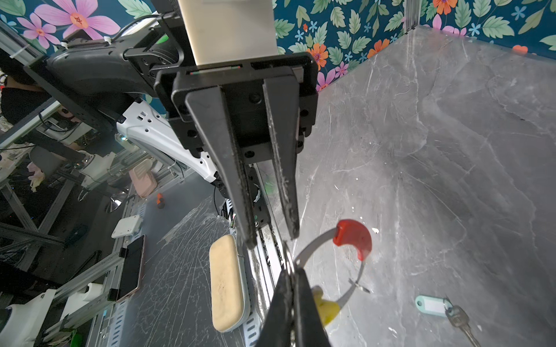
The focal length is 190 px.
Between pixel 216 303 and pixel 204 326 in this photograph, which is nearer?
pixel 216 303

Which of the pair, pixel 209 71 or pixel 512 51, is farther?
pixel 512 51

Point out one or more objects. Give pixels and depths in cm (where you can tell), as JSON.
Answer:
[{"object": "keys", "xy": [461, 321], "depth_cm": 27.9}, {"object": "grey keyring", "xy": [313, 246]}, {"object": "yellow-tagged key", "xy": [326, 307]}]

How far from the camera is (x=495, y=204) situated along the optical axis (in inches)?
13.19

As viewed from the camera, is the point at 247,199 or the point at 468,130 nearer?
the point at 247,199

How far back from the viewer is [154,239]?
0.621 m

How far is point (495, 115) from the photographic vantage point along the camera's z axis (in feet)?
1.361

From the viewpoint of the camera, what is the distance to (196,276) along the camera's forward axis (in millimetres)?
489

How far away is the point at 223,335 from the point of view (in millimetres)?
391

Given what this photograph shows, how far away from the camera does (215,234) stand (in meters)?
0.533

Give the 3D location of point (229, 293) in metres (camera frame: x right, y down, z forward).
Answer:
(-0.122, 0.233, 0.384)

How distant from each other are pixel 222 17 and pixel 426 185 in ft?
1.434

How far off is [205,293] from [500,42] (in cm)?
96.3

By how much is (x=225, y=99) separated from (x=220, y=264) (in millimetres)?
416

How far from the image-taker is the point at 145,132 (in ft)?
1.192

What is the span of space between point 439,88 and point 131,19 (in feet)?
2.626

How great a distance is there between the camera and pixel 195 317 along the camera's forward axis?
43.4 centimetres

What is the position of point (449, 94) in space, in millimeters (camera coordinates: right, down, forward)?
(393, -170, 487)
